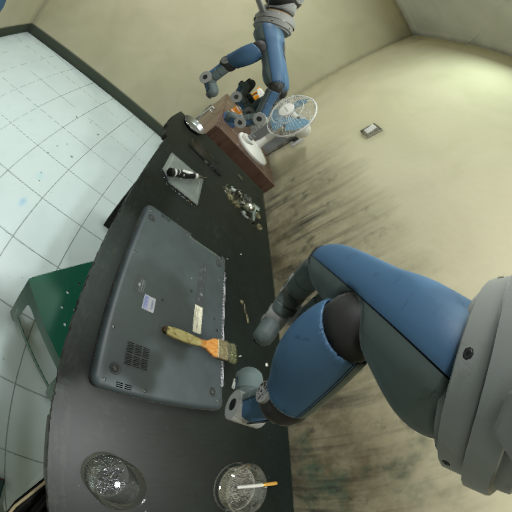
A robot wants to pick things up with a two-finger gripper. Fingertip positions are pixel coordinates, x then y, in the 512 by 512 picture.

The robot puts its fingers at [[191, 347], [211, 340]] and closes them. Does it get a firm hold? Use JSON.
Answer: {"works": false, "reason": "too_narrow"}

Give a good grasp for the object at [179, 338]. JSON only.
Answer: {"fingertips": [[200, 355], [201, 332]]}

